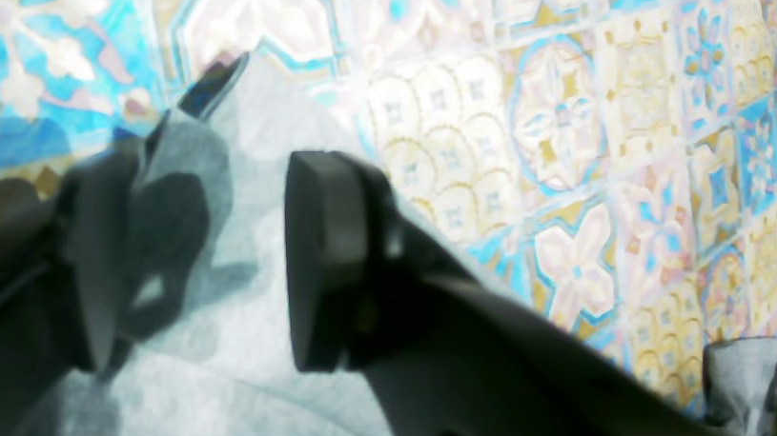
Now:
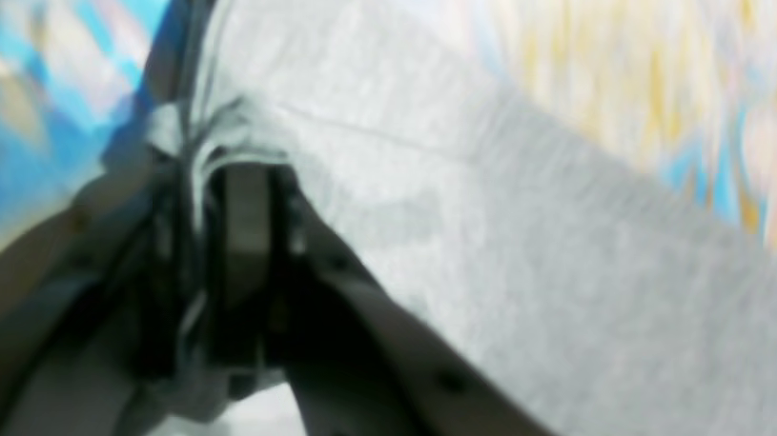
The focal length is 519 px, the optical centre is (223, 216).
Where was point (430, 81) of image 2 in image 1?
[329, 139]
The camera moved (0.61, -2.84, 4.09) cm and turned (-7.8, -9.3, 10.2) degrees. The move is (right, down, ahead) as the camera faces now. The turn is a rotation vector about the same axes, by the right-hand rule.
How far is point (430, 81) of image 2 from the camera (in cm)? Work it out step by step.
Match in image 1: (329, 139)
Lens distortion: small
Corrected for the turn = (329, 139) rotated by (7.8, 9.3, -10.2) degrees = (402, 32)
Shift in y = 32 - 81 = -49 px
Pixels from centre = 32 - 216 = -184 px
Depth = (focal length * move down - pixels from centre * move ahead) / shift = (519 * (-2.84) - (-184) * 4.09) / (-49) = (-1473.96 - (-752.56)) / (-49) = -721.4 / (-49) = 14.7 cm
